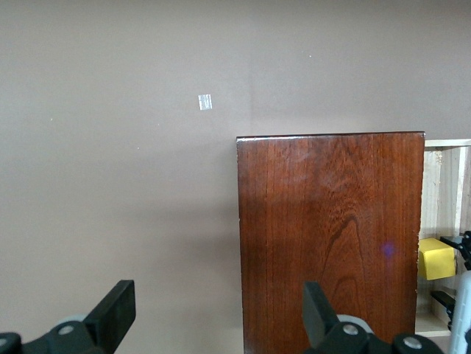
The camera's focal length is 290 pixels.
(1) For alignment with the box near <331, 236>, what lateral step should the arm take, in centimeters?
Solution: Right: 14.1 cm
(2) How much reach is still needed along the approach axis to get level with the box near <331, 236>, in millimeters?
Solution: 231 mm
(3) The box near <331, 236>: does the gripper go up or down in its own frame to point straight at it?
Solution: Down
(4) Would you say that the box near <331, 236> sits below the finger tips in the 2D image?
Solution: No
